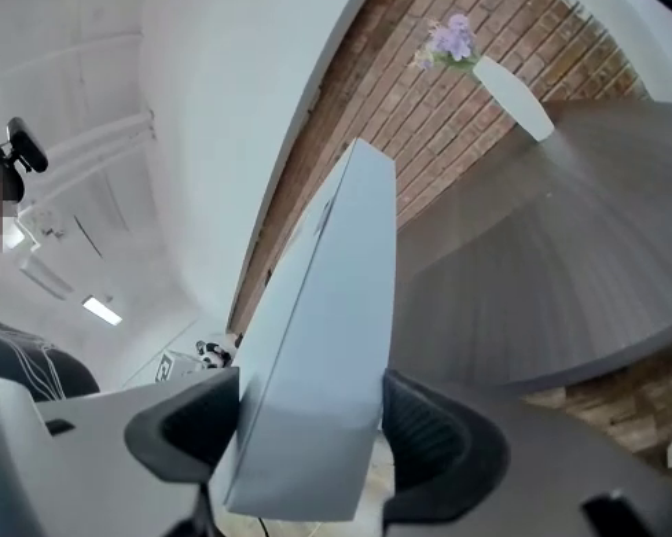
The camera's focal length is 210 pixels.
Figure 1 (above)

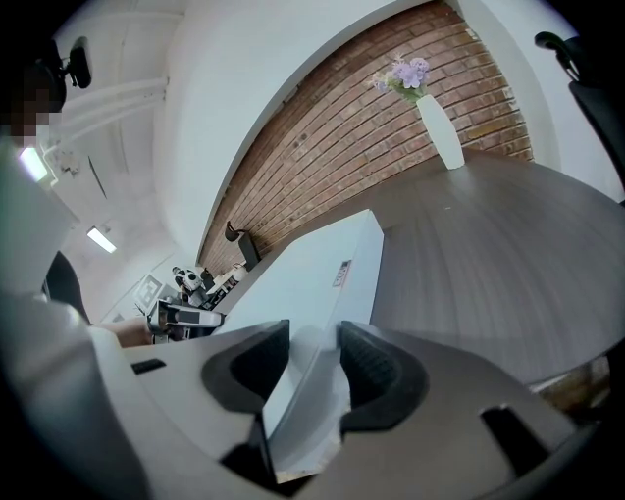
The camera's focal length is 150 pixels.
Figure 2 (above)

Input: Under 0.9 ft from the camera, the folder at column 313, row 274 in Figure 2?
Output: Yes
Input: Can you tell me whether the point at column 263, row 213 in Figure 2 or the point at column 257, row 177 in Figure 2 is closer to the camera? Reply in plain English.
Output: Comparing the point at column 263, row 213 in Figure 2 and the point at column 257, row 177 in Figure 2, the smaller distance from the camera belongs to the point at column 257, row 177 in Figure 2.
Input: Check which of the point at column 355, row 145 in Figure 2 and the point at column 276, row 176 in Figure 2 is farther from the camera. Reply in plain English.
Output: Measured from the camera, the farther of the point at column 355, row 145 in Figure 2 and the point at column 276, row 176 in Figure 2 is the point at column 276, row 176 in Figure 2.
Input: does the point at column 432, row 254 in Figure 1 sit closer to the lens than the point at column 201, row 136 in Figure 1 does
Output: Yes
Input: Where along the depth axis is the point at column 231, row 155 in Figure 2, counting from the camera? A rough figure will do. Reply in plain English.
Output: The distance between the lens and the point at column 231, row 155 in Figure 2 is 3 ft.
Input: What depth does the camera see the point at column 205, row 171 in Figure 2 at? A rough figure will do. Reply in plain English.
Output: The distance between the lens and the point at column 205, row 171 in Figure 2 is 4 ft.
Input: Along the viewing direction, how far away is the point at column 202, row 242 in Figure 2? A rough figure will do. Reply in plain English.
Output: The point at column 202, row 242 in Figure 2 appears at a camera distance of 7 ft.
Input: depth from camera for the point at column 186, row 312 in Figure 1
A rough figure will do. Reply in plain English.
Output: Looking through the camera, the point at column 186, row 312 in Figure 1 is about 13 ft away.
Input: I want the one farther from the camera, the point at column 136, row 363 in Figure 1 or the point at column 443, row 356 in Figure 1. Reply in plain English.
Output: From the camera's viewpoint, the farther of the point at column 136, row 363 in Figure 1 and the point at column 443, row 356 in Figure 1 is the point at column 136, row 363 in Figure 1.
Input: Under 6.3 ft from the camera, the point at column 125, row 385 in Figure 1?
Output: No
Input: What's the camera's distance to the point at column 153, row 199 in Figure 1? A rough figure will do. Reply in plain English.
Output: Seen from the camera, the point at column 153, row 199 in Figure 1 lies at a depth of 7 ft.
